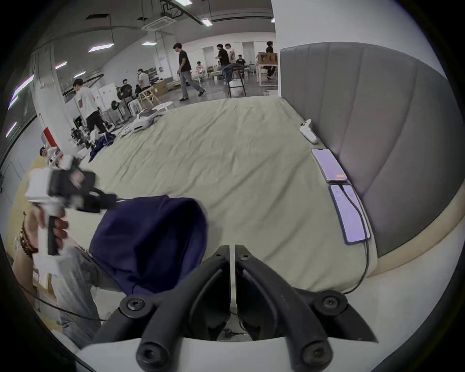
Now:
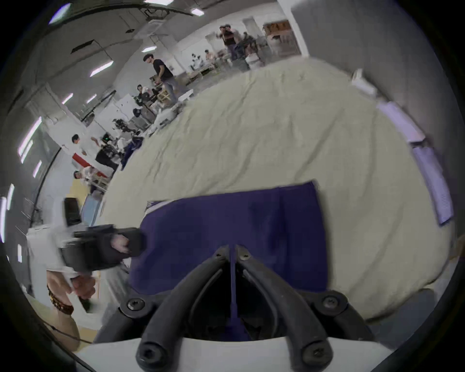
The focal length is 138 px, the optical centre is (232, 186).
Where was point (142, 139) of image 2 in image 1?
[114, 137]
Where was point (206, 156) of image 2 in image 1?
[167, 170]
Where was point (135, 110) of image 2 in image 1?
[114, 102]
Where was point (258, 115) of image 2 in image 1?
[213, 146]
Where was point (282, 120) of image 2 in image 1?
[229, 153]
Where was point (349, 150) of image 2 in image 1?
[268, 183]
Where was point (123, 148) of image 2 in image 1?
[95, 140]
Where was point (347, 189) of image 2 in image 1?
[257, 209]
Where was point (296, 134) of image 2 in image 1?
[234, 166]
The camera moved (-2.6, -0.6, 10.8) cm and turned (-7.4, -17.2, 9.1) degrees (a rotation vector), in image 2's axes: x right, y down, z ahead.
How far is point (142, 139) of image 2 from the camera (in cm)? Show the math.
In image 1: (114, 137)
Lens distortion: too large to triangulate
Depth ≈ 93.5 cm
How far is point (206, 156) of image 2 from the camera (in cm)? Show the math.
In image 1: (167, 170)
Lens distortion: too large to triangulate
Depth ≈ 34.7 cm
